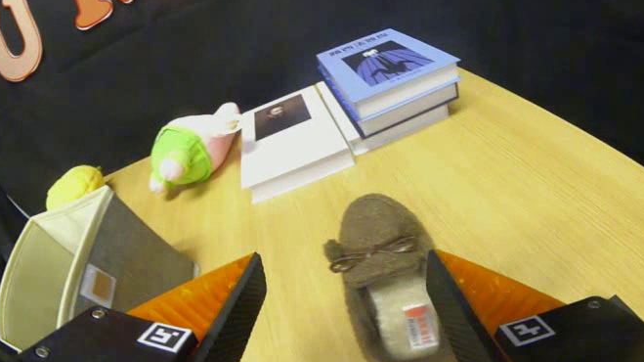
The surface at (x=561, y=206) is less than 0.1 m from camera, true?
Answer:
no
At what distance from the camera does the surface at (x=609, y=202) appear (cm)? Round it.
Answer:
22 cm or so.
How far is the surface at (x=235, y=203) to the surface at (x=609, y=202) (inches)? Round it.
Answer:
My estimate is 19 in.
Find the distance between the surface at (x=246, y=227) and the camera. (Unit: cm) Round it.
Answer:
It's about 42 cm away.
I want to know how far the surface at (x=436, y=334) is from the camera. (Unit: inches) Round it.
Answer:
Depth: 7 in.
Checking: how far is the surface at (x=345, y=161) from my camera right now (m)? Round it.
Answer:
It's 0.44 m away.
